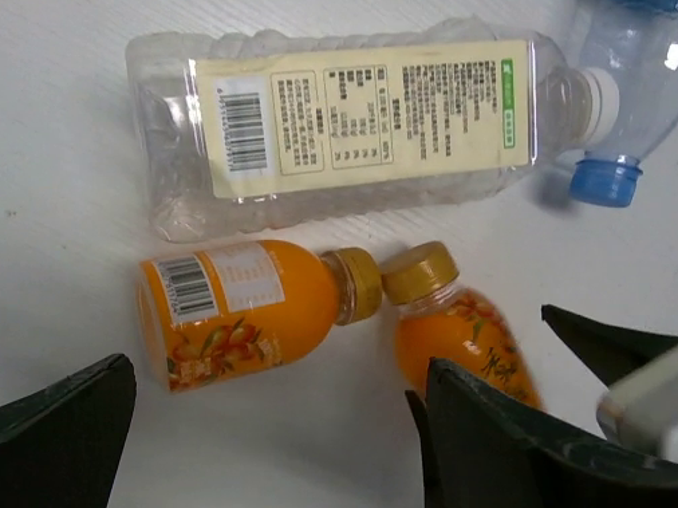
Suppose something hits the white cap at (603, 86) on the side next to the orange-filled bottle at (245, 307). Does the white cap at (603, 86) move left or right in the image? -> Right.
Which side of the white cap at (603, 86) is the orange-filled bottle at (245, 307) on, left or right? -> Left.
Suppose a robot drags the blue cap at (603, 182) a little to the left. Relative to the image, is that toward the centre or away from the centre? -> Toward the centre.
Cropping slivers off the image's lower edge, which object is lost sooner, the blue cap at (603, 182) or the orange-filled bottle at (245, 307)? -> The orange-filled bottle.
